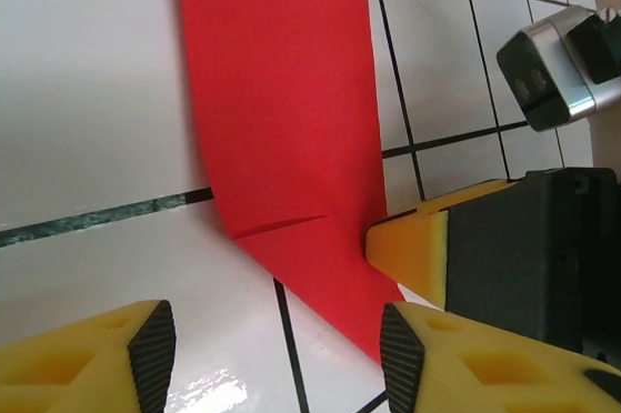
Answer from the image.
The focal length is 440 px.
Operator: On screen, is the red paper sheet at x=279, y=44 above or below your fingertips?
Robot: The red paper sheet at x=279, y=44 appears above the fingertips in the photo.
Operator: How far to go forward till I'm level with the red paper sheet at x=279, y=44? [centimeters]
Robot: Around 10.9 cm to go.
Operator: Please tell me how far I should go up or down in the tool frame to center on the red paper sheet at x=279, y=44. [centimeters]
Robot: Move the gripper 3.6 cm up.
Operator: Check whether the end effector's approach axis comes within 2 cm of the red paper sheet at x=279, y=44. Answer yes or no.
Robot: no
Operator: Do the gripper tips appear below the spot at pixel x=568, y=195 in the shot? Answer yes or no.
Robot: Yes.
